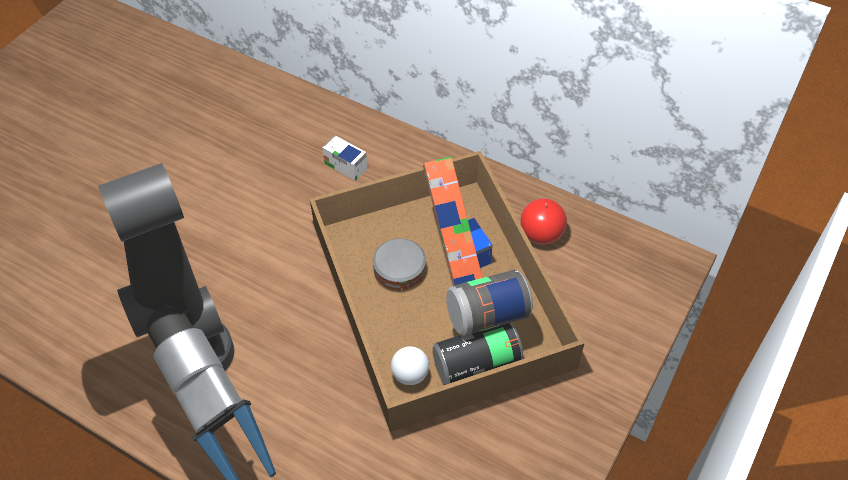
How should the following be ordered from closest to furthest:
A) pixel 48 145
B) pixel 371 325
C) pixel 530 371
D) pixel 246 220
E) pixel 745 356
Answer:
pixel 530 371
pixel 371 325
pixel 246 220
pixel 48 145
pixel 745 356

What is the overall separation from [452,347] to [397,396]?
114mm

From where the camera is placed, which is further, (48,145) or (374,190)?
(48,145)

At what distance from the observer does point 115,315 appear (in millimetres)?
1464

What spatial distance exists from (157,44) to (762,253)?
64.22 inches

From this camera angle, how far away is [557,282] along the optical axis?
1.49m

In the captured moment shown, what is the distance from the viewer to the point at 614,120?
1.48 m

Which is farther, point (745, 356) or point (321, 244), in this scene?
point (745, 356)

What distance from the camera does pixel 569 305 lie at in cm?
146.6

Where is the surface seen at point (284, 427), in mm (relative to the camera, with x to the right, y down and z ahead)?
(-203, 273, 1346)

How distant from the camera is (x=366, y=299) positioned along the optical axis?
147.3 centimetres

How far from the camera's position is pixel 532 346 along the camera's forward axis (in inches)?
55.86

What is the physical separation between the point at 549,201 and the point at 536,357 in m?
0.30

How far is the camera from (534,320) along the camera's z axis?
1.45 m

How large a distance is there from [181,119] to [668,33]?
90.0 cm

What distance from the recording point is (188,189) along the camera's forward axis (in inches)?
63.71

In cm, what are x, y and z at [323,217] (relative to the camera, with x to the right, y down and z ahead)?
(-16.8, -3.8, 154.4)
